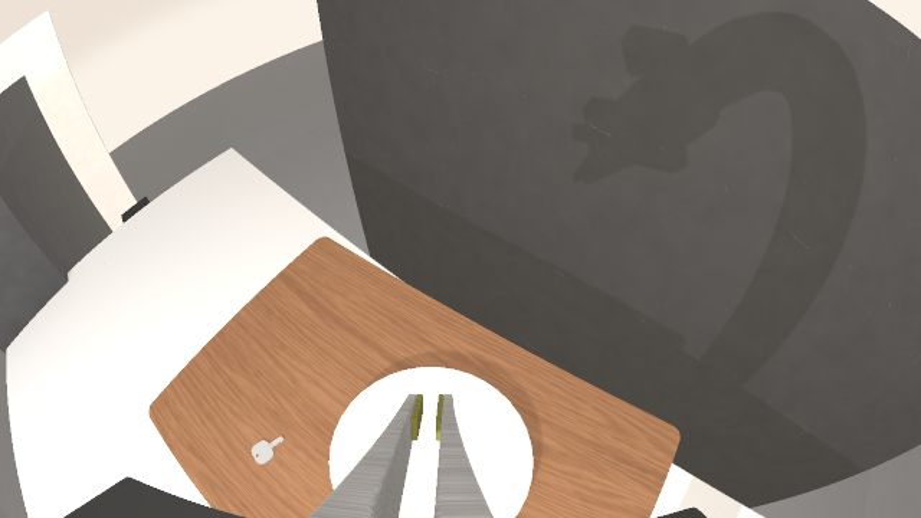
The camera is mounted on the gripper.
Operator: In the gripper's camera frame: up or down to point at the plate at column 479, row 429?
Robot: Down.
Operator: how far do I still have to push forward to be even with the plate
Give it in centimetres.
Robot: 23.9 cm.
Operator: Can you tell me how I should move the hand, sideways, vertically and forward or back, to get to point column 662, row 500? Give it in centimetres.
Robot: Right 25.6 cm, down 21.6 cm, forward 17.0 cm.
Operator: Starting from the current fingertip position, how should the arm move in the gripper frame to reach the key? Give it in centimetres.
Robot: Left 21.8 cm, down 16.3 cm, forward 21.6 cm.
